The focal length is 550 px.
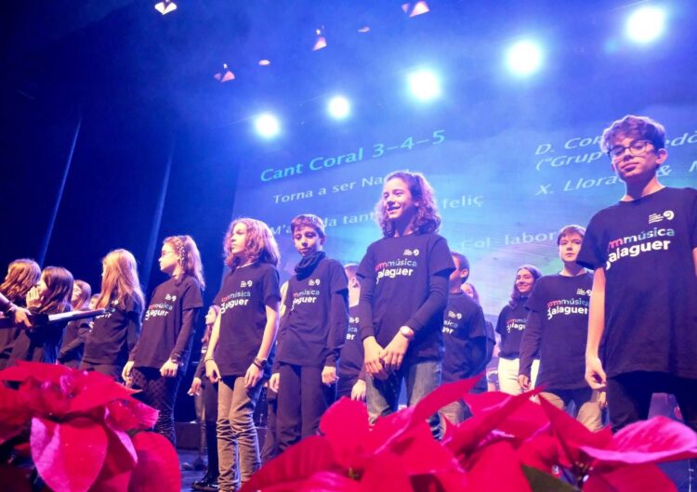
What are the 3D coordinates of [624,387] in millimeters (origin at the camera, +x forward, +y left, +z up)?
(1728, -871, -447)

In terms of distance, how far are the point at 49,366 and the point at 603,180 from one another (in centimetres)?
462

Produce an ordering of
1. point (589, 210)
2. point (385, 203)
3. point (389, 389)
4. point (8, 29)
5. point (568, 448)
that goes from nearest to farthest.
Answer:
point (568, 448) → point (389, 389) → point (385, 203) → point (589, 210) → point (8, 29)

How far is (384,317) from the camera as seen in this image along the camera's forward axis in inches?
90.5

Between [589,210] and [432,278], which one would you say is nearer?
[432,278]

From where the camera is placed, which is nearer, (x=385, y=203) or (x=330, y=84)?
(x=385, y=203)

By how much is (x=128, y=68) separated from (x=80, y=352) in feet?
11.3

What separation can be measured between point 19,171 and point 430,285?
534 centimetres

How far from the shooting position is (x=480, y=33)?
555 centimetres

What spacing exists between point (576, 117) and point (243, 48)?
3.53 m

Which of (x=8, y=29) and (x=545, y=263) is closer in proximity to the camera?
(x=545, y=263)

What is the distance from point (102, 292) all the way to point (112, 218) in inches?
129

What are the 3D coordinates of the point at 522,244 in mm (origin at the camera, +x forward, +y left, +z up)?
(4637, -1474, 12)

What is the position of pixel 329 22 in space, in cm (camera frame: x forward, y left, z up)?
(568, 20, 232)

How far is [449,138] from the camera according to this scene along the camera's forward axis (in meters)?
5.45

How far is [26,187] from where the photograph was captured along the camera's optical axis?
232 inches

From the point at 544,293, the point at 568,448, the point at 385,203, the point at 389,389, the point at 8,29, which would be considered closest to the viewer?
the point at 568,448

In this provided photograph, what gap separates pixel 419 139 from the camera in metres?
5.69

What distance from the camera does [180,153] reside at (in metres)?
7.41

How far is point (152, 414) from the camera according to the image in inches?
16.6

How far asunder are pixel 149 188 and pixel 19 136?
1485mm

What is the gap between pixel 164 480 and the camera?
0.37 metres

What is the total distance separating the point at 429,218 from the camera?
2.51 metres
